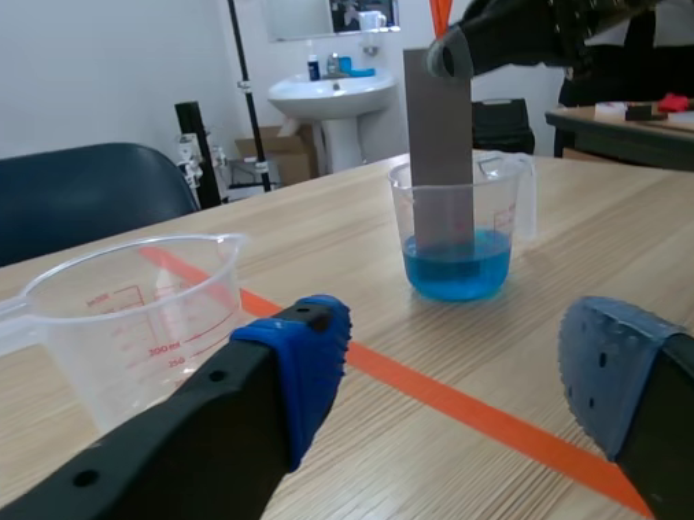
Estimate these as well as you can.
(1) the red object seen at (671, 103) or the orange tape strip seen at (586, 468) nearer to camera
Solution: orange tape strip
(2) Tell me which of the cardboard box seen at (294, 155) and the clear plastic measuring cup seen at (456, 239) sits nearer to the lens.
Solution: clear plastic measuring cup
